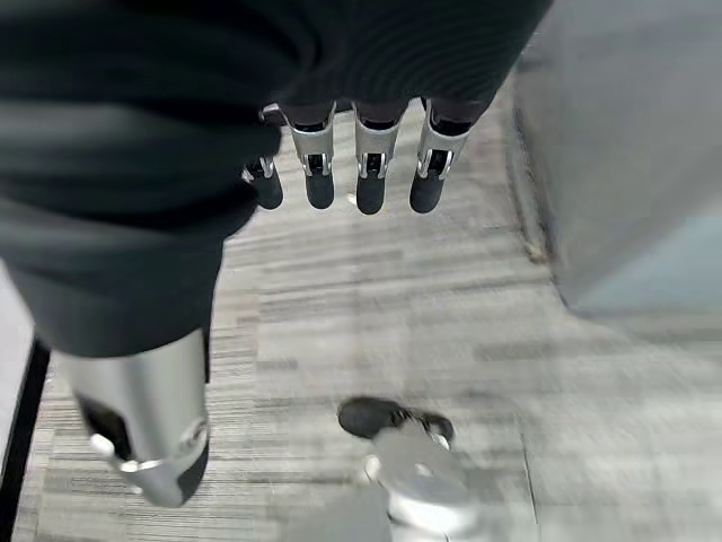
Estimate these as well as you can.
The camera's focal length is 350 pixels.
Check if point (430, 323) is closer to camera than point (373, 42). (Y/N)

N

closest to cam between point (367, 186) and point (278, 353)?

point (367, 186)

Give me the range from the camera to point (53, 235).

5.2 cm

Camera distance of point (561, 233)?

52.9 cm

How far back from the lens is point (116, 385)?

6.7 cm

If you stretched a string from point (430, 323) straight to point (278, 353), how long would it be?

28.7 cm

